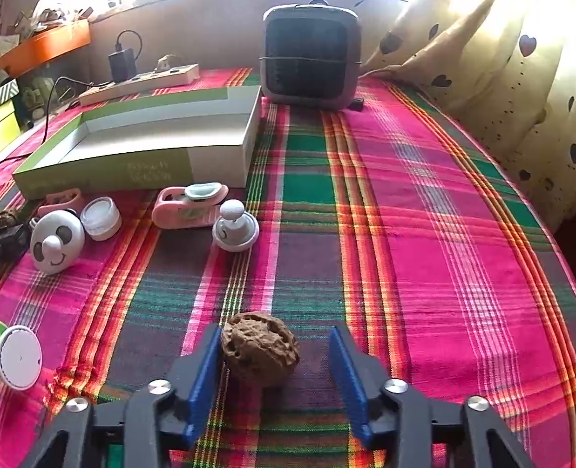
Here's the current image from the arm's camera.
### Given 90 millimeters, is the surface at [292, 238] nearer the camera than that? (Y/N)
N

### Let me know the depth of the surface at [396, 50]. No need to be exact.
The depth is 457 millimeters.

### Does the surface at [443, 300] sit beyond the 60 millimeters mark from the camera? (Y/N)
Y

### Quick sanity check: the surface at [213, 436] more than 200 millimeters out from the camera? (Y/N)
N

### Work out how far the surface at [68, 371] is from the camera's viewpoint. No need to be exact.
I'd estimate 101 millimeters.

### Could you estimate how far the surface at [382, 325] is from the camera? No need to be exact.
130 millimeters or so.

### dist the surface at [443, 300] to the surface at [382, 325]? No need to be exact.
approx 43 millimeters

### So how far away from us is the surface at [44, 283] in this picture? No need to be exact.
It's roughly 138 millimeters from the lens.

